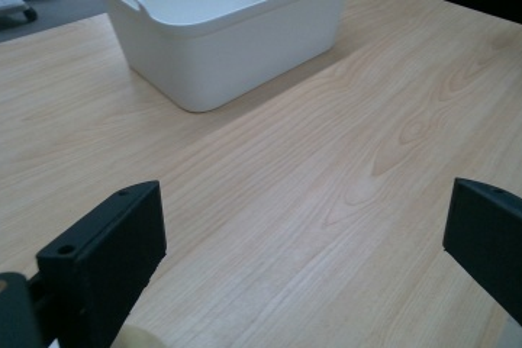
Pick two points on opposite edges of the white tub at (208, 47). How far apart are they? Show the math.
True span ≈ 22.6 cm
Edges: (125, 55), (315, 55)
Span in the image = 315 - 125 = 190 px
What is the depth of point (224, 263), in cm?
22.2
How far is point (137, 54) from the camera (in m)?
0.336
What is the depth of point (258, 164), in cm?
28.4
